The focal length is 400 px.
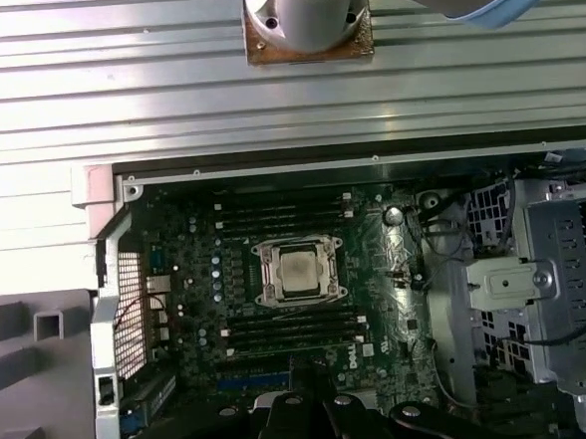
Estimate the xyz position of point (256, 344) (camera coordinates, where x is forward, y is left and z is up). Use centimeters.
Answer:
(43.5, 4.0, -13.9)

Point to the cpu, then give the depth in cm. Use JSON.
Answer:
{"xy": [298, 270], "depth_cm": 44.0}

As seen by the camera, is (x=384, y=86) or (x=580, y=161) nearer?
(x=580, y=161)

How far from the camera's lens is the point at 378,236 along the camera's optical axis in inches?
17.93

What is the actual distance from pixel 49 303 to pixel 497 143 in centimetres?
49.0

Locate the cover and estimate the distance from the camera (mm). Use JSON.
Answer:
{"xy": [298, 245], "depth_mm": 444}

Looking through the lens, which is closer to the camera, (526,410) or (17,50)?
(526,410)

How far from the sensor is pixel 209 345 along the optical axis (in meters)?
0.43

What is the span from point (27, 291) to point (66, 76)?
265mm

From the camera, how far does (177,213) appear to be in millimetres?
446

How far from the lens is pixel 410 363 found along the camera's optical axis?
1.457 feet

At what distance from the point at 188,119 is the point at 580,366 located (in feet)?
1.60

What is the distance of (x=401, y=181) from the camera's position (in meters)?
0.46

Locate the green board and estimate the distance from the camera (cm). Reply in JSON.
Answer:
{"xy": [386, 312], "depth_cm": 44.8}

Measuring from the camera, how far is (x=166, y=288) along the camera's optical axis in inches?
16.13

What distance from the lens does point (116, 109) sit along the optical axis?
0.48 m

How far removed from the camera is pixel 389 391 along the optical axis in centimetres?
44.0

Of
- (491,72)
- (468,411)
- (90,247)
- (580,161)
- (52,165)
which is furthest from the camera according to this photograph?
(491,72)

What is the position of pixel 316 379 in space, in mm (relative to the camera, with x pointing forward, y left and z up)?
(137, -8, -55)

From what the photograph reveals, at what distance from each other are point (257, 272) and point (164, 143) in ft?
0.64
